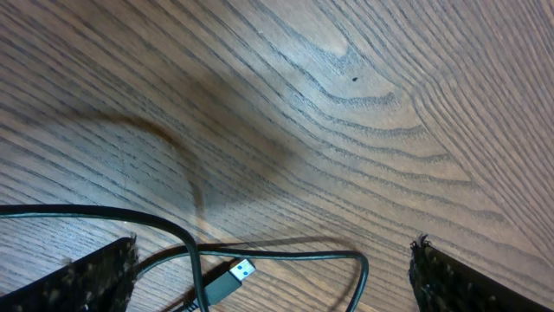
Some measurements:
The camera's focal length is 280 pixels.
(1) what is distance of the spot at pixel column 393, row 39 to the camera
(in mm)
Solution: About 145 millimetres.
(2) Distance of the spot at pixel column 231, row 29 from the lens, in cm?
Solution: About 12.8 centimetres.
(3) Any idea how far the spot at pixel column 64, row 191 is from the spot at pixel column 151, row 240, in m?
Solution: About 0.050 metres.
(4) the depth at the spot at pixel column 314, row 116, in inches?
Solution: About 5.9 inches.
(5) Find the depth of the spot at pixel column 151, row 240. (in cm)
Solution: About 15.7 centimetres.
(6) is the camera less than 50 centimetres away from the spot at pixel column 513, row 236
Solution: Yes.
